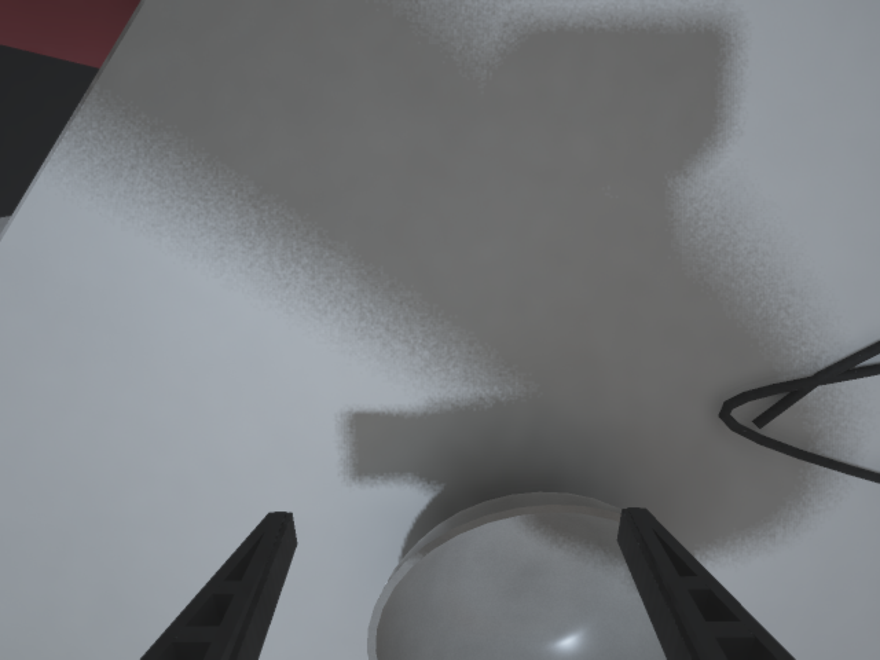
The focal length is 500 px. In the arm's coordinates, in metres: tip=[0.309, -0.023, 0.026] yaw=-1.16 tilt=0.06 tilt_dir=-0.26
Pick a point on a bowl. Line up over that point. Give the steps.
Bowl: at (516, 587)
Spot straight below the gripper: (447, 415)
Error right in the image ≈ 0.027 m
Error up in the image ≈ -0.079 m
Image right, in the arm's axes = (cos(yaw), sin(yaw)) = (cos(-1.16), sin(-1.16)) = (0.399, -0.917)
Image up, in the arm's axes = (-sin(yaw), cos(yaw)) = (0.917, 0.399)
Move = error right * image right + error up * image up = 0.027 * (0.399, -0.917) + (-0.079) * (0.917, 0.399) = (-0.062, -0.056) m
Target = tip + move = (0.309, -0.023) + (-0.062, -0.056) = (0.247, -0.079) m
Length of the move = sqrt((-0.062)^2 + (-0.056)^2) = 0.084 m
Lined up to begin with (within 0.02 m)? 0.084 >= 0.02, so no
